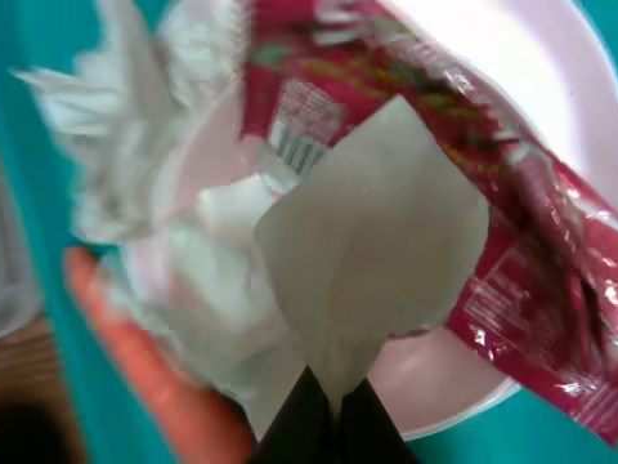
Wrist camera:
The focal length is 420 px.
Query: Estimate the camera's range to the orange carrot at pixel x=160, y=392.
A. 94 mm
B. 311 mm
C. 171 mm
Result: C
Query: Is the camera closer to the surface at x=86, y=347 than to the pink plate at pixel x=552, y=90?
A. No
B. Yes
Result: A
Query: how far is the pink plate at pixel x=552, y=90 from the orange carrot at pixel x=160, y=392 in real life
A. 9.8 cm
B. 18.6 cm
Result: B
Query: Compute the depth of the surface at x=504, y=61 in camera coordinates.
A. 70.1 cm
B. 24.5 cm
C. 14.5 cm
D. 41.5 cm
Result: C
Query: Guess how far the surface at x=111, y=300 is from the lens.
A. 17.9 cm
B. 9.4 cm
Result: A
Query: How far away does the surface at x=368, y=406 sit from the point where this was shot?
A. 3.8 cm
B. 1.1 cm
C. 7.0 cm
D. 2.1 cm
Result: C
